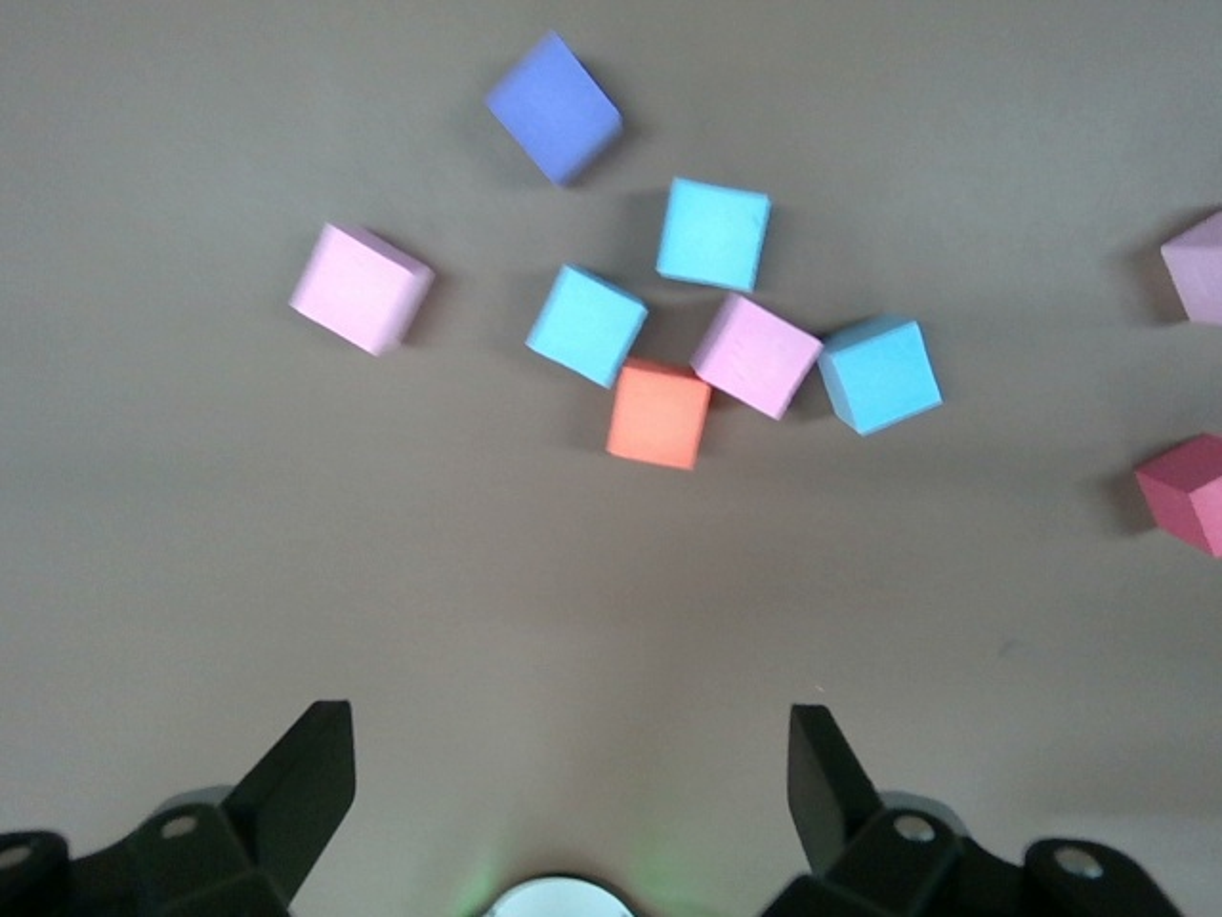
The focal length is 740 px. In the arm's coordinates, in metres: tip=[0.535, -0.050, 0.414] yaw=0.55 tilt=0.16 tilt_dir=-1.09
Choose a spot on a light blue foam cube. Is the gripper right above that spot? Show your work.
Light blue foam cube: at (875, 367)
Spot straight below the gripper: (608, 411)
Error right in the picture ≈ 0.183 m
Error up in the picture ≈ 0.038 m
Picture right, in the arm's axes = (cos(yaw), sin(yaw)) = (cos(0.55), sin(0.55)) = (0.853, 0.523)
Picture up, in the arm's axes = (-sin(yaw), cos(yaw)) = (-0.523, 0.853)
Move = error right × picture right + error up × picture up = 0.183 × (0.853, 0.523) + 0.038 × (-0.523, 0.853) = (0.136, 0.128) m
Target = tip + move = (0.535, -0.050) + (0.136, 0.128) = (0.671, 0.078) m
Distance to move = √(0.136² + 0.128²) = 0.187 m
Lined up (within 0.02 m)? 0.187 ≥ 0.02, so no
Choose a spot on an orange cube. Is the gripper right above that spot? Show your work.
Orange cube: at (659, 411)
Spot straight below the gripper: (608, 411)
Error right in the picture ≈ 0.037 m
Error up in the picture ≈ 0.010 m
Picture right, in the arm's axes = (cos(yaw), sin(yaw)) = (cos(0.55), sin(0.55)) = (0.853, 0.523)
Picture up, in the arm's axes = (-sin(yaw), cos(yaw)) = (-0.523, 0.853)
Move = error right × picture right + error up × picture up = 0.037 × (0.853, 0.523) + 0.010 × (-0.523, 0.853) = (0.026, 0.028) m
Target = tip + move = (0.535, -0.050) + (0.026, 0.028) = (0.561, -0.022) m
Distance to move = √(0.026² + 0.028²) = 0.038 m
Lined up (within 0.02 m)? 0.038 ≥ 0.02, so no
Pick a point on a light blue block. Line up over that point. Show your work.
Light blue block: at (587, 325)
Spot straight below the gripper: (608, 411)
Error right in the picture ≈ -0.012 m
Error up in the picture ≈ 0.069 m
Picture right, in the arm's axes = (cos(yaw), sin(yaw)) = (cos(0.55), sin(0.55)) = (0.853, 0.523)
Picture up, in the arm's axes = (-sin(yaw), cos(yaw)) = (-0.523, 0.853)
Move = error right × picture right + error up × picture up = -0.012 × (0.853, 0.523) + 0.069 × (-0.523, 0.853) = (-0.046, 0.053) m
Target = tip + move = (0.535, -0.050) + (-0.046, 0.053) = (0.489, 0.003) m
Distance to move = √((-0.046)² + 0.053²) = 0.070 m
Lined up before the move (within 0.02 m)? 0.070 ≥ 0.02, so no
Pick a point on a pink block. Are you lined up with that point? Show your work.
Pink block: at (753, 354)
Spot straight below the gripper: (608, 411)
Error right in the picture ≈ 0.100 m
Error up in the picture ≈ 0.048 m
Picture right, in the arm's axes = (cos(yaw), sin(yaw)) = (cos(0.55), sin(0.55)) = (0.853, 0.523)
Picture up, in the arm's axes = (-sin(yaw), cos(yaw)) = (-0.523, 0.853)
Move = error right × picture right + error up × picture up = 0.100 × (0.853, 0.523) + 0.048 × (-0.523, 0.853) = (0.060, 0.093) m
Target = tip + move = (0.535, -0.050) + (0.060, 0.093) = (0.595, 0.043) m
Distance to move = √(0.060² + 0.093²) = 0.111 m
Lined up (within 0.02 m)? 0.111 ≥ 0.02, so no
